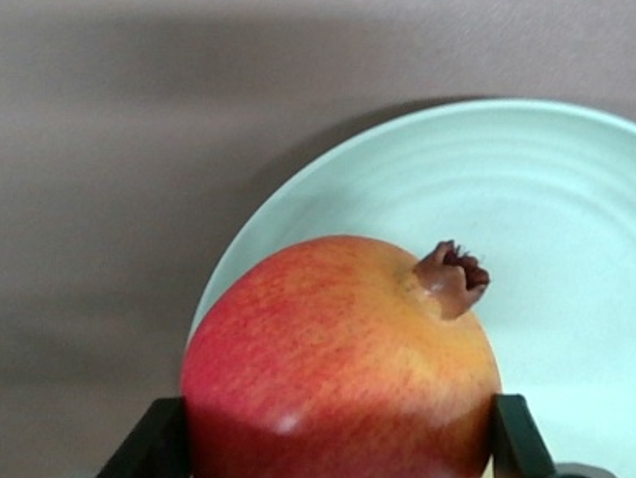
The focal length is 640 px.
Between the red fruit @ (341,401) and the point at (460,43), how much farther out is the latter? No need to be exact.
Answer: 9 centimetres.
Using depth, how far is the point at (585,267) from the red fruit @ (341,401)? No need to be exact.
Answer: 15 centimetres or so.
Depth to the point at (85,381), please. No need to be exact.
Answer: 27 centimetres, roughly.
is the point at (76,114) closer than 10 centimetres to the camera
Return a boolean.
Answer: False
Can you tell how far the point at (137,473) is from the camera? No need to be exact.
Answer: Close to 13 centimetres.
the depth at the point at (532,406)? No need to be exact.
Answer: The depth is 26 centimetres.
